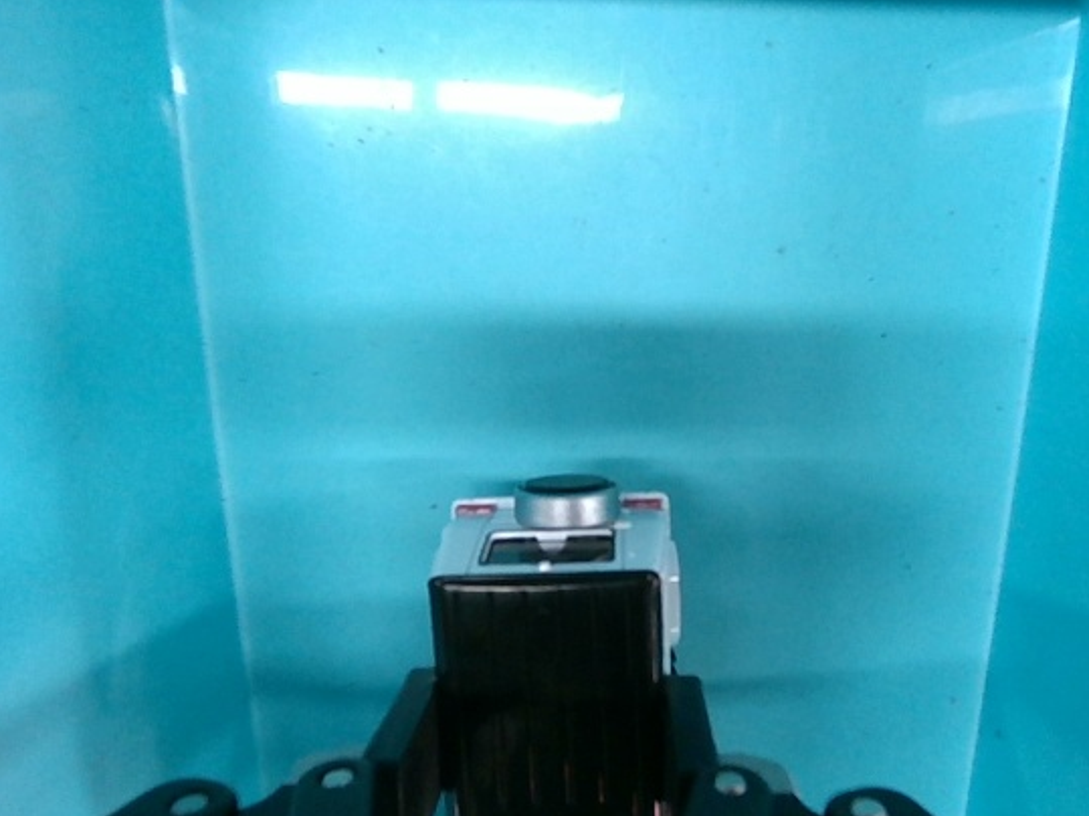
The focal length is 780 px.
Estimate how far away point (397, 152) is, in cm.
18.9
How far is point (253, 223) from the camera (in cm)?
18.8
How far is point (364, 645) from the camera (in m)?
0.21
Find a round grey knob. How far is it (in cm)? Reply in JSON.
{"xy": [566, 497], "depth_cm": 16.1}
